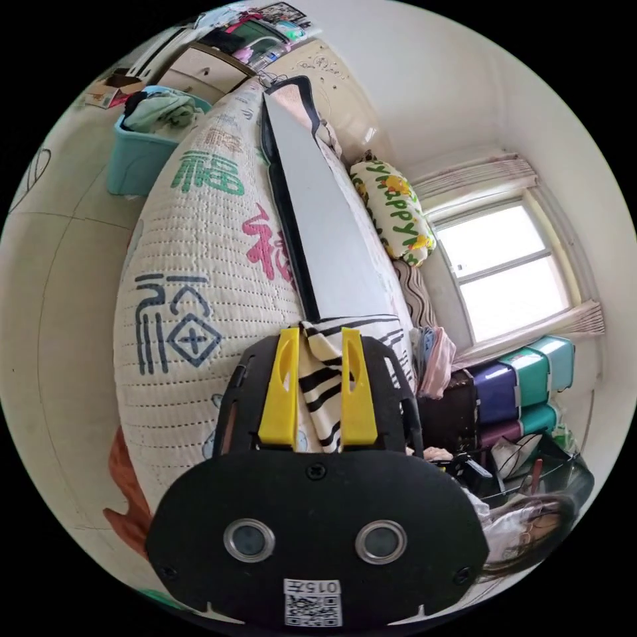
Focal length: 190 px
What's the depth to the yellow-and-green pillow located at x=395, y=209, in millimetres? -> around 1281 millimetres
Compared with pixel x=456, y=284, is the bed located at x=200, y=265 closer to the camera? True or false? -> true
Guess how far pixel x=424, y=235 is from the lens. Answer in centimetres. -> around 128.8 centimetres
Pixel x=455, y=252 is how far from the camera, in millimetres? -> around 1711 millimetres
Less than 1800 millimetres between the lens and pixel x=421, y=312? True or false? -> true
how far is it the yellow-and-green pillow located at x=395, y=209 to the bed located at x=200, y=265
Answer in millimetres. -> around 1613 millimetres
